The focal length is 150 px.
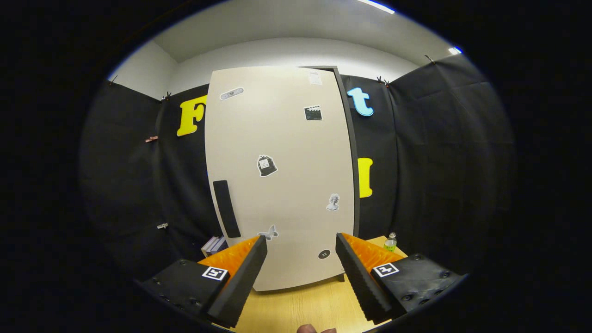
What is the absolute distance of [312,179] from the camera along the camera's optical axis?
330 mm

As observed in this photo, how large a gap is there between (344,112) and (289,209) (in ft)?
1.012

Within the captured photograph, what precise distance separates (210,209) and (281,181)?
0.678m

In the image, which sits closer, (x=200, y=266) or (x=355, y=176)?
(x=200, y=266)

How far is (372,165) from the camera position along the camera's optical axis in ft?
2.740

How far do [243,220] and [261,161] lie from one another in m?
0.144

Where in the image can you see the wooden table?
(301,307)

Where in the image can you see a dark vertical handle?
[226,208]

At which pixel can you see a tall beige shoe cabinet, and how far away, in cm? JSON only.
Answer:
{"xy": [282, 153], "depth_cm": 30.8}

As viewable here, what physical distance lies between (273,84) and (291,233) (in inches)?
15.55

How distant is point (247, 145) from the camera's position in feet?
0.934

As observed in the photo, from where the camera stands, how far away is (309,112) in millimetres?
324

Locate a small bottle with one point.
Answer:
(391, 242)

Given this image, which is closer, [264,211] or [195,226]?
[264,211]

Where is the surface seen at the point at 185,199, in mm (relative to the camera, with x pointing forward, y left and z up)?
(702, 675, -184)

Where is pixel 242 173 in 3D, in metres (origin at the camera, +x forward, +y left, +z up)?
(0.284, 0.112, -0.001)

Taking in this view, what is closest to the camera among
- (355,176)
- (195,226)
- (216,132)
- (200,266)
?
(200,266)

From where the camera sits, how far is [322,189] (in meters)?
0.339

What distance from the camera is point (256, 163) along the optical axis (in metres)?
0.292

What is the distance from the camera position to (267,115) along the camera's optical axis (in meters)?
0.294

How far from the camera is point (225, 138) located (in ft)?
0.884
